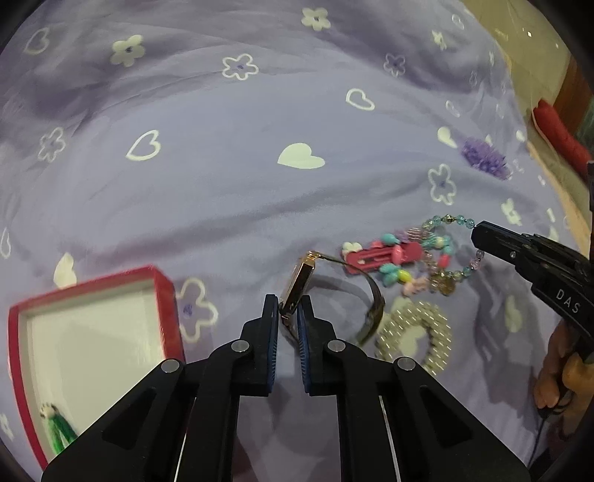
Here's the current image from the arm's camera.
Q1. Please identify which of the spot at pixel (x=362, y=255) and the spot at pixel (x=166, y=335) is nearest the camera.
A1. spot at pixel (x=166, y=335)

Q2. The spot at pixel (x=139, y=115) is how far from the camera, in cm? No need to be exact. Leave out the unit.
A2. 18

Q3. Roughly how much farther back than the spot at pixel (x=301, y=279) is the spot at pixel (x=280, y=145), in cm? No need to be exact. Leave out the unit.
A3. 6

Q4. In this image, which is closer: the spot at pixel (x=472, y=165) or the spot at pixel (x=338, y=280)?
A4. spot at pixel (x=338, y=280)

Q5. Calculate the distance from the spot at pixel (x=338, y=280) to the spot at pixel (x=166, y=335). Answer in cm. No need to be exact. Leave out the unit.
A5. 11

Q6. What is the direct line distance between the spot at pixel (x=280, y=145) and the spot at pixel (x=301, y=279), in cm? No need to be exact. Leave out the unit.
A6. 12

Q7. Length of the straight line joining the spot at pixel (x=472, y=165) and the spot at pixel (x=362, y=255), in cm? No need to be exact. Leave out the unit.
A7. 24

